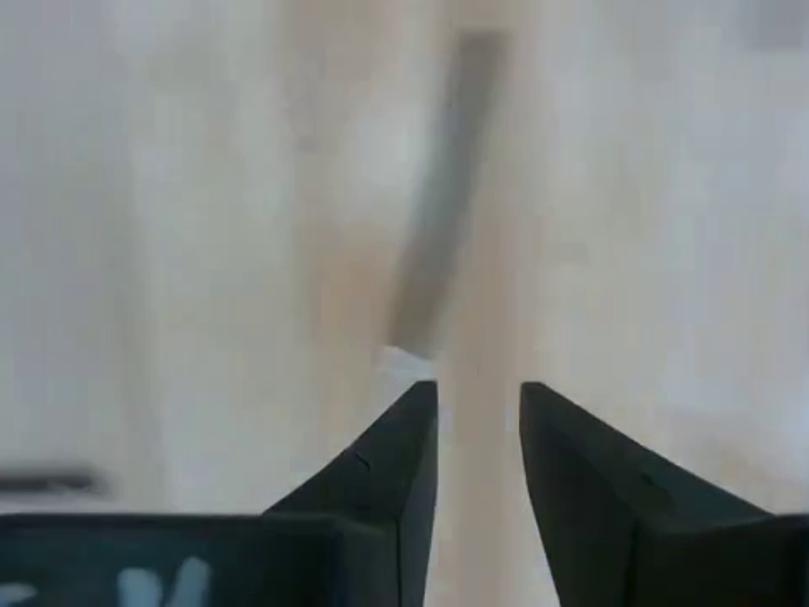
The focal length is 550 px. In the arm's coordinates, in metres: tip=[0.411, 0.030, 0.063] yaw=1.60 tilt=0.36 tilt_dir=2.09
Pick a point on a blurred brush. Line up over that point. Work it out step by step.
Blurred brush: pixel (442, 221)
Going straight down, the gripper lands at: (385, 321)
Offset right in the picture ≈ 0.020 m
Offset up in the picture ≈ 0.032 m
Picture right, in the arm's axes = (cos(yaw), sin(yaw)) = (cos(1.60), sin(1.60)) = (-0.029, 1.000)
Picture up, in the arm's axes = (-sin(yaw), cos(yaw)) = (-1.000, -0.029)
Move = offset right · picture right + offset up · picture up = 0.020 · (-0.029, 1.000) + 0.032 · (-1.000, -0.029) = (-0.033, 0.019) m
New position = tip + move = (0.411, 0.030) + (-0.033, 0.019) = (0.378, 0.049) m
Length of the move = √((-0.033)² + 0.019²) = 0.038 m
Lined up already (within 0.02 m)? 0.038 ≥ 0.02, so no
